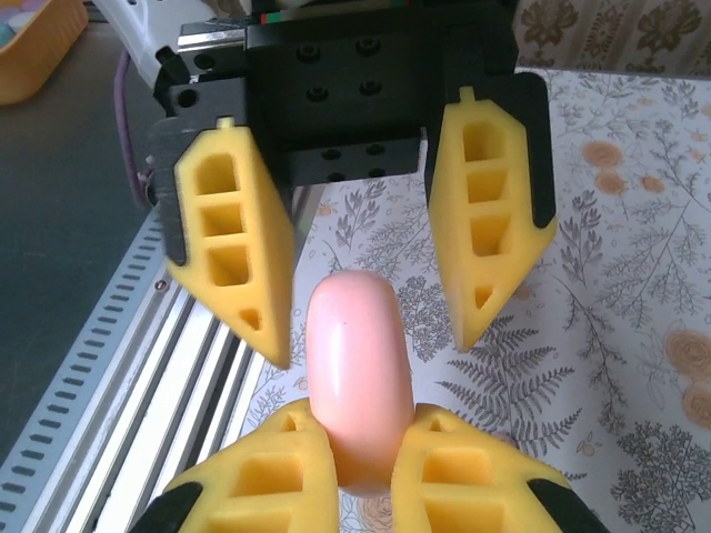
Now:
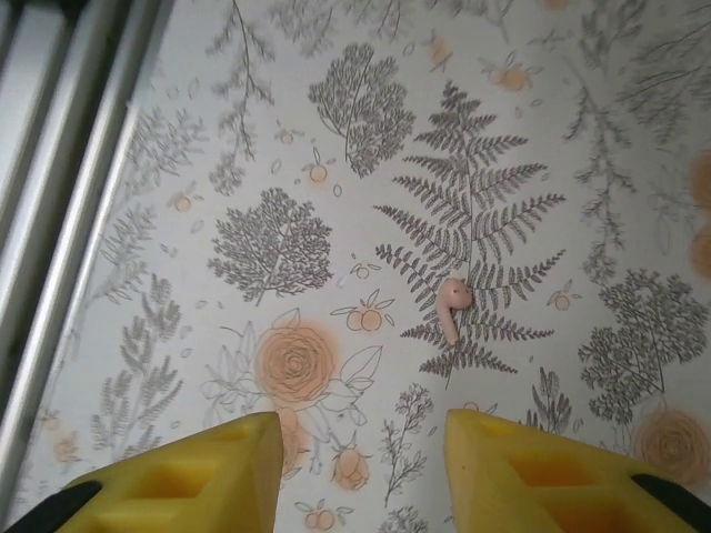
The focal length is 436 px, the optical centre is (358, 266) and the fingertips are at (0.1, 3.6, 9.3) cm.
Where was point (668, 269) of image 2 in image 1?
[667, 420]
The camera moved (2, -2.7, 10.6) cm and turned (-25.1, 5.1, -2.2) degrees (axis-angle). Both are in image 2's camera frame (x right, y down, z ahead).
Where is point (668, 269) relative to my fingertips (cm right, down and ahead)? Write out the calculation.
Match in image 1: (667, 420)
Lens distortion: small
With the camera's turn undone = (667, 420) rotated by (25.1, -5.1, 2.2) degrees = (595, 230)
Disparity in x = 595 − 668 = -73 px
Pixels from centre = 595 − 358 = 237 px
Depth = (focal length × move right − pixels from centre × move ahead) / disparity = (436 × 2 − 237 × 10.6) / (-73) = (872 − 2512.2) / (-73) = -1640.2 / (-73) = 22.5 cm
Right of the camera ≈ 16.2 cm
Down from the camera ≈ 0.2 cm
Offset = (right, down, depth) − fingertips = (16.2, 0.2, 22.5) − (0.1, 3.6, 9.3) = (16.1, -3.4, 13.2) cm
Would closing now pinch that exact spot? no
